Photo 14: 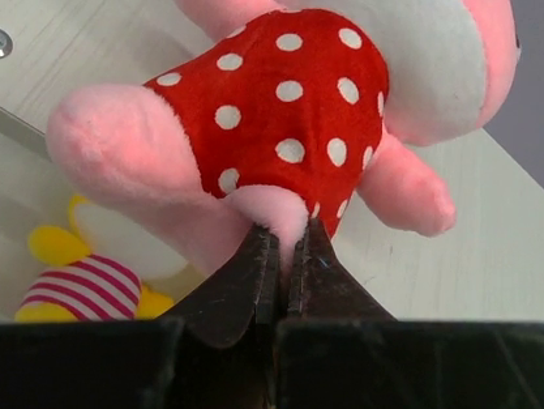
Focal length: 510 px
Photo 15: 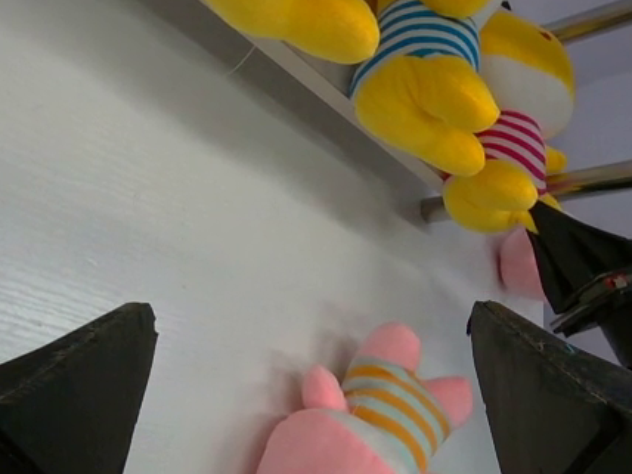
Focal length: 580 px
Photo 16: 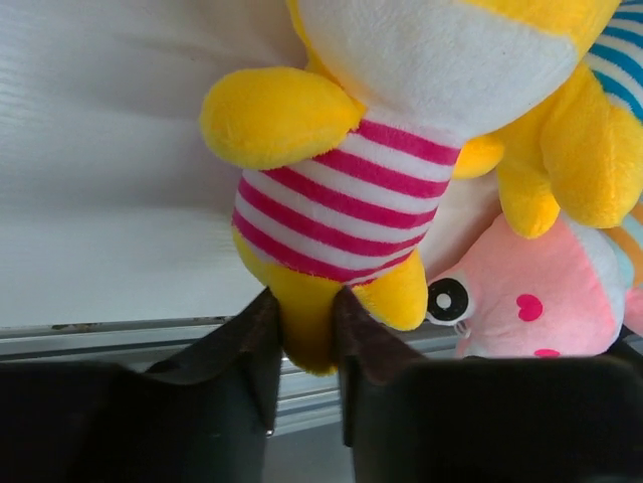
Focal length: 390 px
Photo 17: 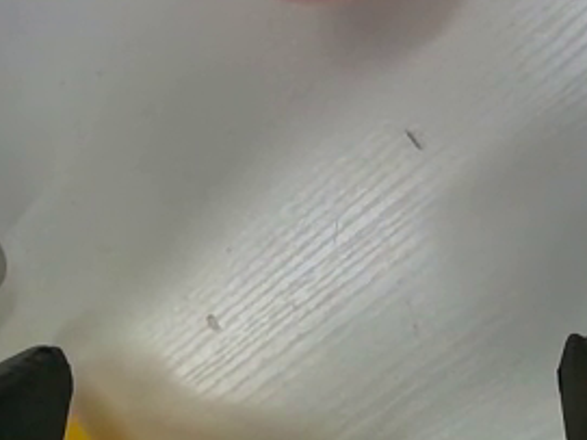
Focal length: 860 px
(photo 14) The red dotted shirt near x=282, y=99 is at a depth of 14.4 centimeters.
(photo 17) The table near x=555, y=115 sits 24.0 centimeters from the camera.
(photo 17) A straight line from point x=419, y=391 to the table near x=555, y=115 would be 9.3 centimeters long.
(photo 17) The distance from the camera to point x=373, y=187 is 26.3 centimeters.
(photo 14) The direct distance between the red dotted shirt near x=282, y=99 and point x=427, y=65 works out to 5.5 centimeters.
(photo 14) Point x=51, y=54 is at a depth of 18.7 centimeters.
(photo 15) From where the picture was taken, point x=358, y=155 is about 47.7 centimeters away.
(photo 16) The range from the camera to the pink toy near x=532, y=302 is 22.3 centimeters.
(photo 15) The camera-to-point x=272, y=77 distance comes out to 40.3 centimeters.
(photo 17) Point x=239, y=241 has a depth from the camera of 28.2 centimeters.
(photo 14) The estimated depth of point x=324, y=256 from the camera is 10.9 centimeters.
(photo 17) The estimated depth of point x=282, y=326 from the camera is 28.0 centimeters.
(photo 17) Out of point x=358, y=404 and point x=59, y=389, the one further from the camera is point x=358, y=404.
